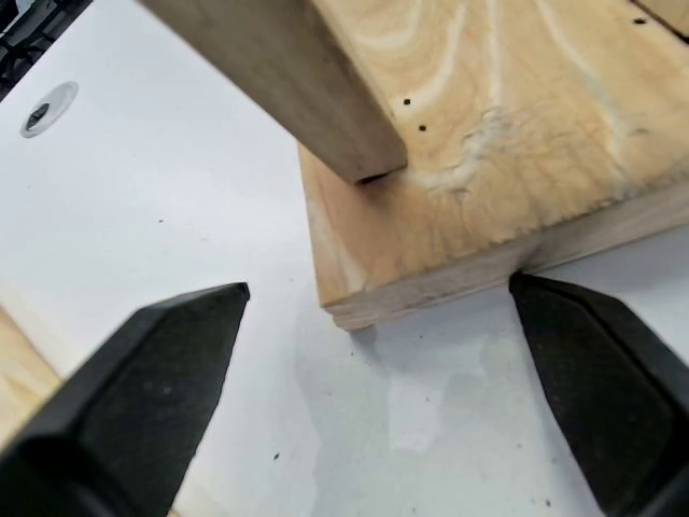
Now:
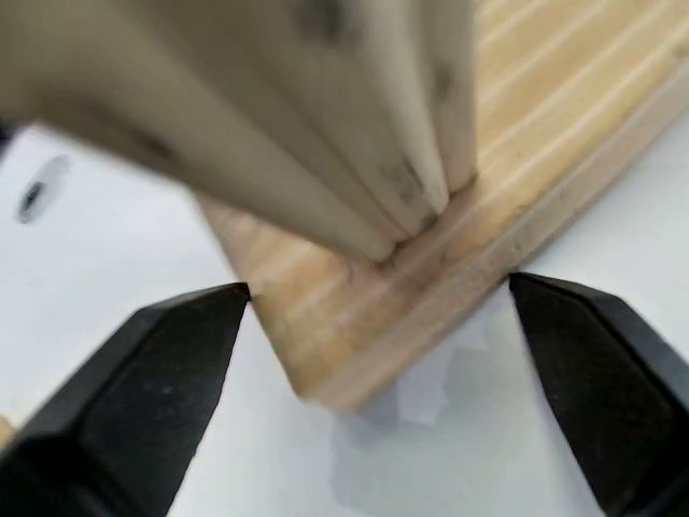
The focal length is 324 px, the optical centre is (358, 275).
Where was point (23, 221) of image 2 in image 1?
[27, 136]
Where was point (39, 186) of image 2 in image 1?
[46, 108]
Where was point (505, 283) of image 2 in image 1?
on the gripper
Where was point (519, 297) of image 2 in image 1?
on the gripper
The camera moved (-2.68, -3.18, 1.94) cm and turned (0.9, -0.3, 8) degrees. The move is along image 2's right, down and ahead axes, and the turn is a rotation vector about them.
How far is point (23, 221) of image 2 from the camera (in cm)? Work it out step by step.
Match in image 1: (27, 136)
Lens distortion: small
Corrected for the turn = (27, 136) rotated by (-0.9, 0.3, -8) degrees = (17, 189)
Shift in y = 189 - 221 = -32 px
Pixels from centre = 189 - 275 = -86 px
Depth = (focal length * move down - pixels from centre * move ahead) / shift = (324 * (-3.18) - (-86) * 1.94) / (-32) = (-1030.32 - (-166.84)) / (-32) = -863.48 / (-32) = 27.0 cm
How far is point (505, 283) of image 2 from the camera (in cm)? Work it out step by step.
Match in image 1: it moves with the camera, so can't triangulate
Depth: about 10.7 cm
